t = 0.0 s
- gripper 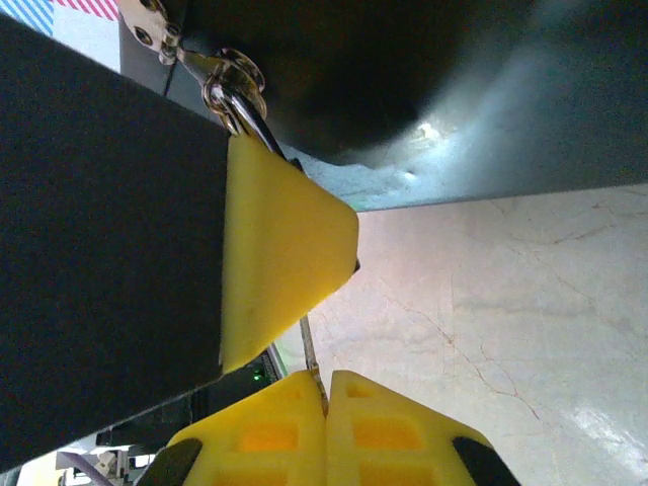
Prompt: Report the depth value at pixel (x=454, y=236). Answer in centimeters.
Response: about 20.0 centimetres

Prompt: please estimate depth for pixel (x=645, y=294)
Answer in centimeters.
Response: about 12.4 centimetres

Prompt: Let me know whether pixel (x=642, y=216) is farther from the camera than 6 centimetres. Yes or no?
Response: yes

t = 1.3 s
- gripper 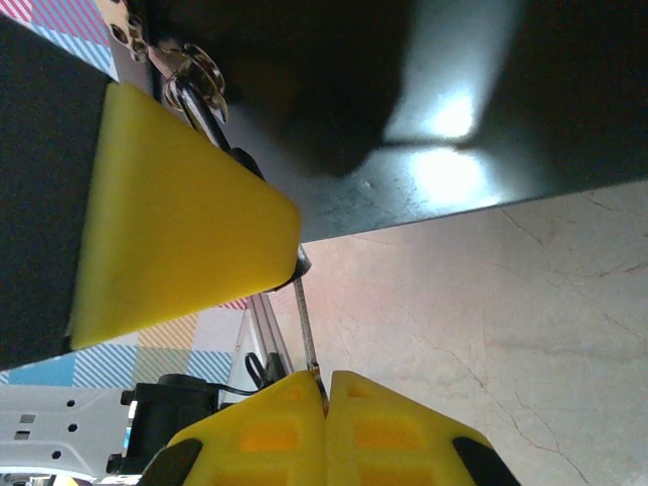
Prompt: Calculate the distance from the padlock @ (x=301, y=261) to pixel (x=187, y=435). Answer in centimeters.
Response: about 3.8 centimetres

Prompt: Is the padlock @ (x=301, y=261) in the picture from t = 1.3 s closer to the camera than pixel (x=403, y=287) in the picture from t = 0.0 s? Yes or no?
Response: yes

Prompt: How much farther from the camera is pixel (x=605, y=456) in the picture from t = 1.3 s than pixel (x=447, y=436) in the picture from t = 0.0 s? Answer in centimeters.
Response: 6.3 centimetres

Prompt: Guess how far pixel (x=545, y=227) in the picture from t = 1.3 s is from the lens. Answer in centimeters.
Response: about 15.9 centimetres

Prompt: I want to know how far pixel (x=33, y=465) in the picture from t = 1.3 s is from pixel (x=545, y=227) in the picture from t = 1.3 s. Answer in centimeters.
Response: about 35.3 centimetres

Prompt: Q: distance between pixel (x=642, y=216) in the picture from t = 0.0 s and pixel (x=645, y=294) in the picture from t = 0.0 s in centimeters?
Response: about 2.5 centimetres

